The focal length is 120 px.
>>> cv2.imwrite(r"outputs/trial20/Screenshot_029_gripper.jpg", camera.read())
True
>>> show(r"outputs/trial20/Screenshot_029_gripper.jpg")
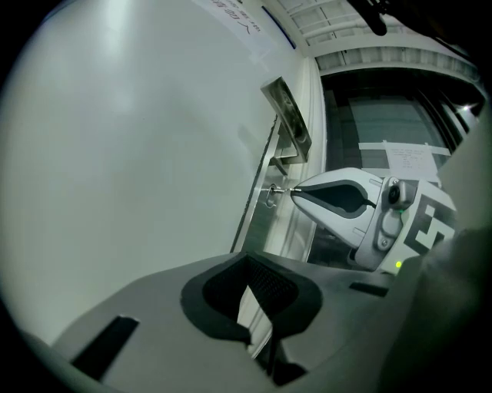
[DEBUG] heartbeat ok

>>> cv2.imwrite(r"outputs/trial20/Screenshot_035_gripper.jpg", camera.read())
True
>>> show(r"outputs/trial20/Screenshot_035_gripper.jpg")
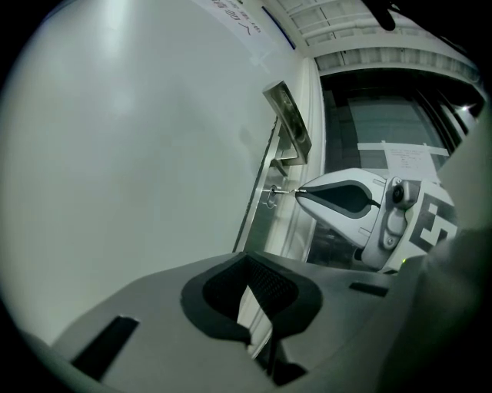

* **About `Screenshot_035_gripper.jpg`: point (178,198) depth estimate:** 10.0 cm
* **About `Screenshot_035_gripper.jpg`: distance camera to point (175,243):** 10.0 cm
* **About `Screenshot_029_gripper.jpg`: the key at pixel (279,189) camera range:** 19.9 cm
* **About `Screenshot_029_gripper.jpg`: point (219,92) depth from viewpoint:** 11.3 cm
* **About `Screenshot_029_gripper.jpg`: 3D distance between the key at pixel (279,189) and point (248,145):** 9.2 cm
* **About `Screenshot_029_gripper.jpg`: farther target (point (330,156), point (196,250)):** Point (330,156)
